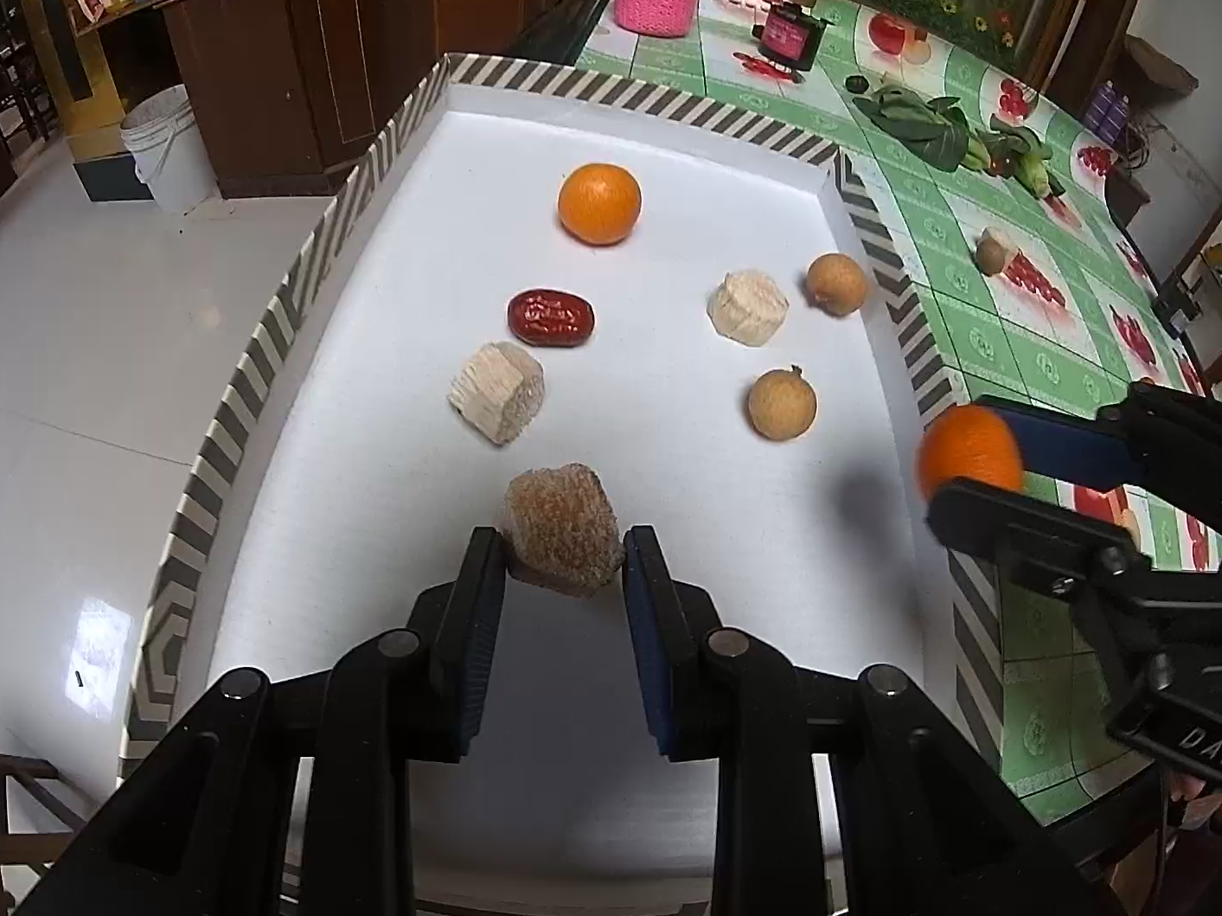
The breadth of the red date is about 19 millimetres.
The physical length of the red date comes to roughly 30 millimetres.
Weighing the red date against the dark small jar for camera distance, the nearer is the red date.
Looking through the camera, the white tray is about 251 millimetres away.
